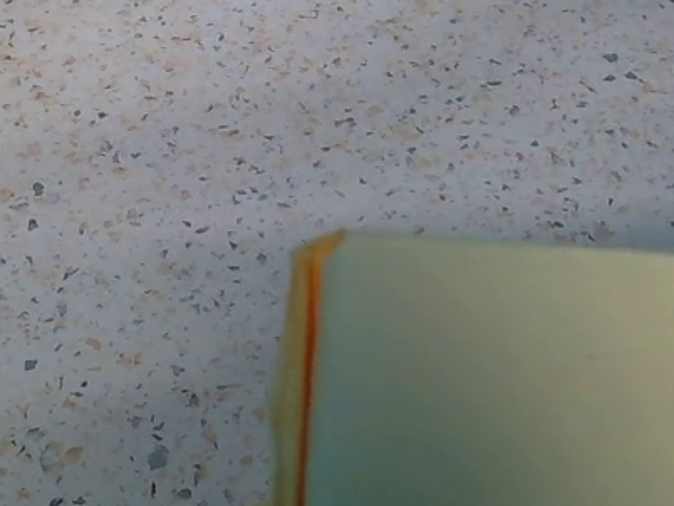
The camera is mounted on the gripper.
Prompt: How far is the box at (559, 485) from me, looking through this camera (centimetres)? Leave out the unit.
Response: 4.4

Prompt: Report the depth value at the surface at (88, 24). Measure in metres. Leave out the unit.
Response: 0.210

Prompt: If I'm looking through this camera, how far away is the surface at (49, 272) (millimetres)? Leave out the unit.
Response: 159

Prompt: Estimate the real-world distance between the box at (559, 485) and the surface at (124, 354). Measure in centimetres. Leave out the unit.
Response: 12.2

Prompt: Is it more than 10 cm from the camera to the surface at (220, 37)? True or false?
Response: true

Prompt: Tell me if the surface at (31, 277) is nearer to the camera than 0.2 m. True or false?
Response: true

